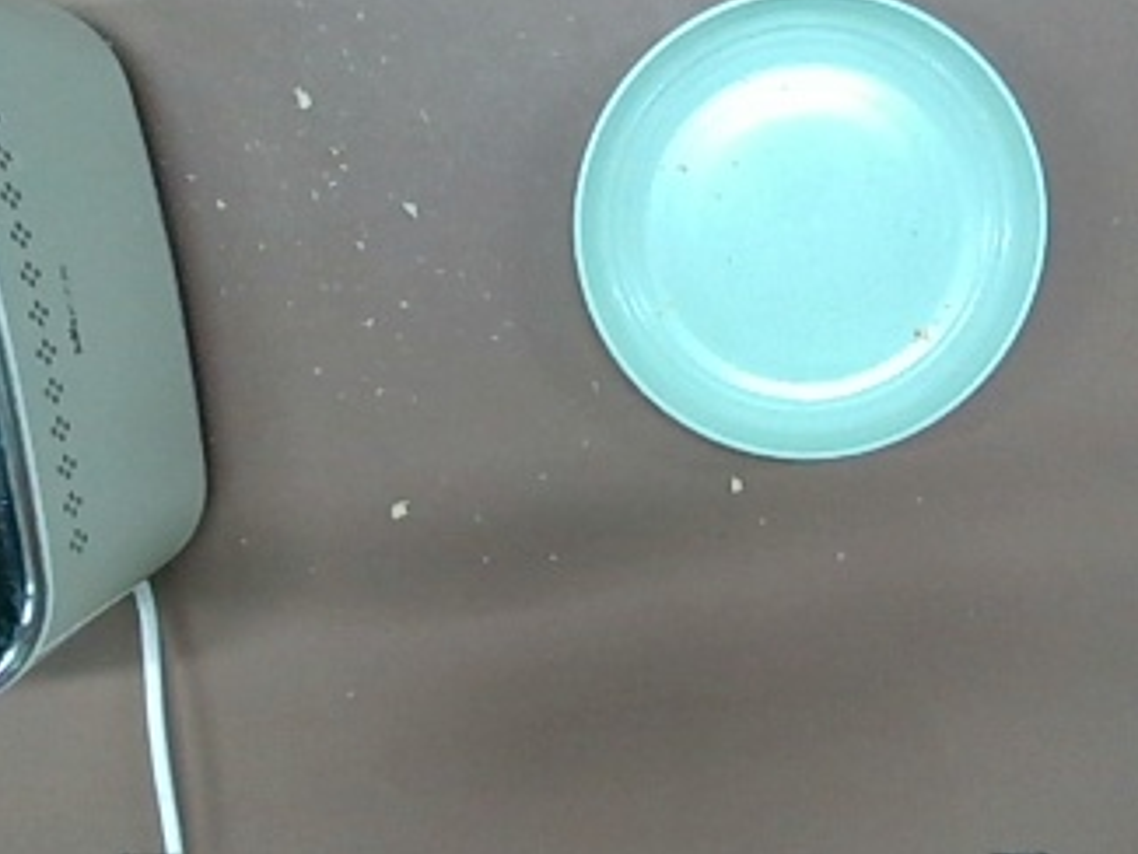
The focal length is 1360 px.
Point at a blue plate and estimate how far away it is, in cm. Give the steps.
Position in the image: (810, 215)
Opposite edges: (576, 222), (1045, 222)
Apparent size = 1045 - 576 = 469 px
Actual size ≈ 19.8 cm
Depth = focal length * actual size / apparent size = 1360 * 19.8 / 469 = 57.4 cm
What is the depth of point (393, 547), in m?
0.612
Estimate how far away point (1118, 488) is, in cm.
61.0
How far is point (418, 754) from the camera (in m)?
0.627
